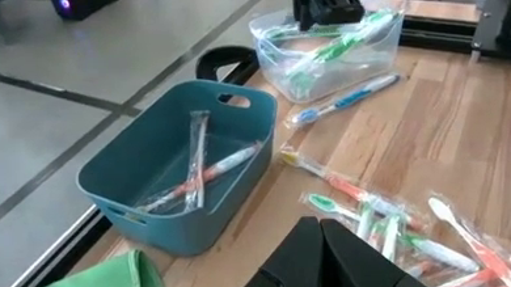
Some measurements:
Question: Camera stays still; the grey-blue plastic bin located at (138, 167) moves. Right or left to be horizontally centred?
Answer: right

Question: Is the grey-blue plastic bin located at (138, 167) too wide to fit between gripper fingers that open to 37 centimetres? True or false?
Answer: false

